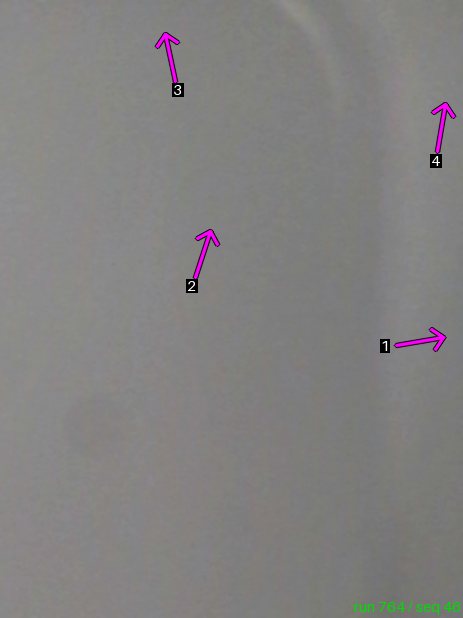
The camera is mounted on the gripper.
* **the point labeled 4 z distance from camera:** 336 millimetres
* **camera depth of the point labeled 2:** 337 millimetres
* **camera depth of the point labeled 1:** 329 millimetres
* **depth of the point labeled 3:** 345 millimetres
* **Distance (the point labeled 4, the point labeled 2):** 60 millimetres
